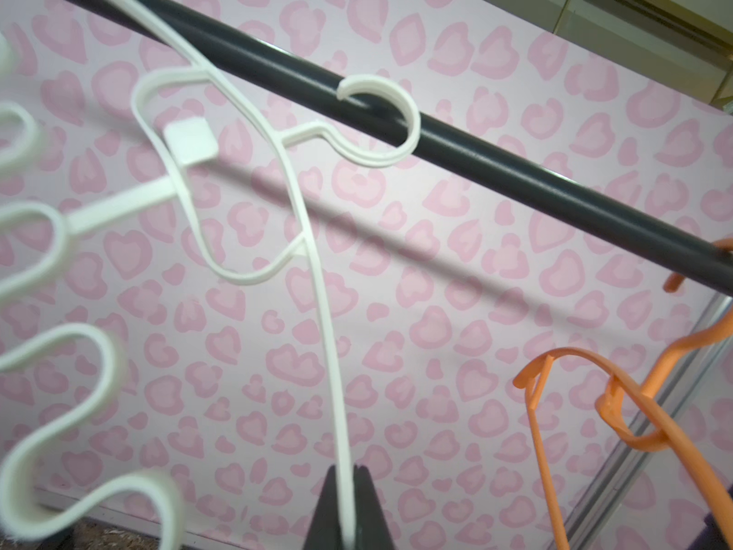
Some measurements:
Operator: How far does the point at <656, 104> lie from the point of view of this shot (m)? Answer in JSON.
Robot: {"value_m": 0.47}
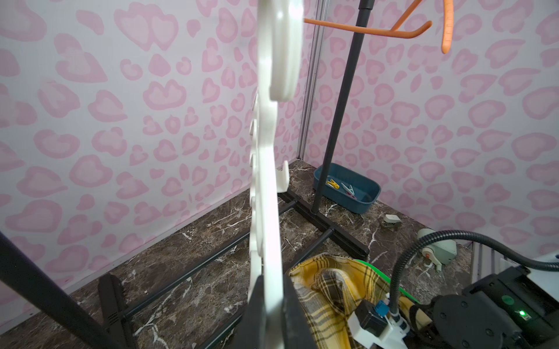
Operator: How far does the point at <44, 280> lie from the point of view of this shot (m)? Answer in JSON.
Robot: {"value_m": 0.21}
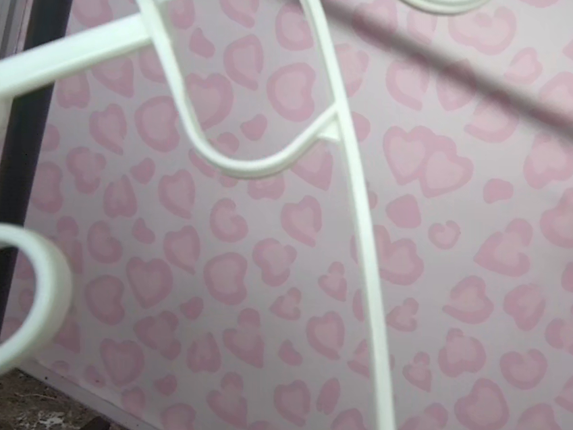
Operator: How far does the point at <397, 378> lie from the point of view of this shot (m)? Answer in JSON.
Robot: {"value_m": 0.62}
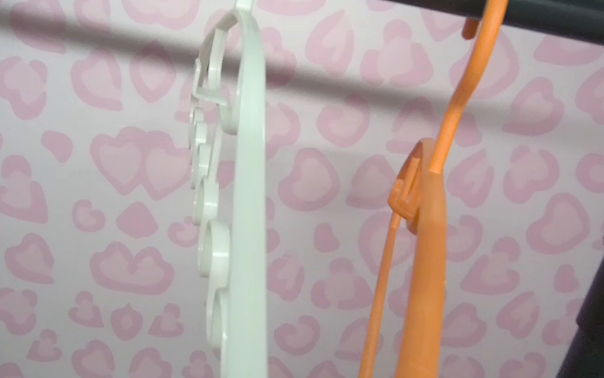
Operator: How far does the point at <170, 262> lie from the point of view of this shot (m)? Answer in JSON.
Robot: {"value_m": 0.52}
